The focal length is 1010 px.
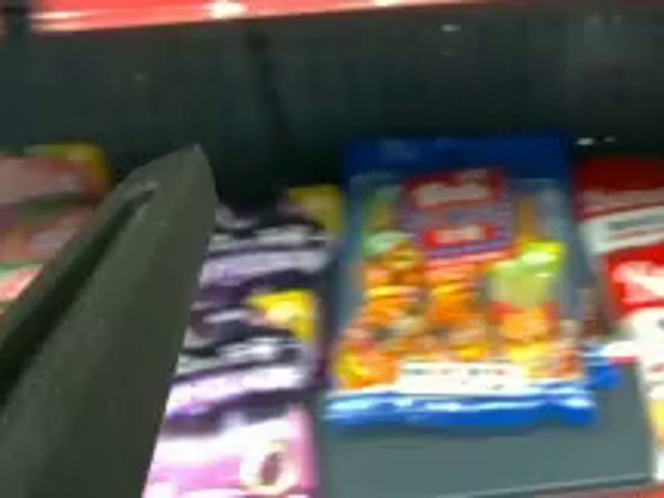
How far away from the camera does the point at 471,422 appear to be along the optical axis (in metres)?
0.609

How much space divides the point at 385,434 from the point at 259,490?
0.264ft

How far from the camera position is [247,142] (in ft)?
2.535

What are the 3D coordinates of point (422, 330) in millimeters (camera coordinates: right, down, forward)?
(59, 52, 638)

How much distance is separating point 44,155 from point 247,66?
0.561 feet

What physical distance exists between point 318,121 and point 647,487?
0.354 metres

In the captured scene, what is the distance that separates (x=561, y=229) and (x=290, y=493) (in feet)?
0.824

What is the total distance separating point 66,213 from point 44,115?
0.072 m

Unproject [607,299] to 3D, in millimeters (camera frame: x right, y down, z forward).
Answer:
(180, 34, 642)

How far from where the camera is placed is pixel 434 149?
0.738 meters

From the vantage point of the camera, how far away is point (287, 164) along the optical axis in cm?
78.6

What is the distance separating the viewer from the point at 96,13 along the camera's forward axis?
31.0 centimetres

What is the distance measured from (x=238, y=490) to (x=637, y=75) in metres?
0.399

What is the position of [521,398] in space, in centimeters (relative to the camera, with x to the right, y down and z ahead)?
(11.5, 9.1, 60.0)

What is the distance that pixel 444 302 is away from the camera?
0.651m

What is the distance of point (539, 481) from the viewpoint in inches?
23.26

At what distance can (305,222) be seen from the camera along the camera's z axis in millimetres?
734

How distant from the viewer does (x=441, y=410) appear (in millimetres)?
606
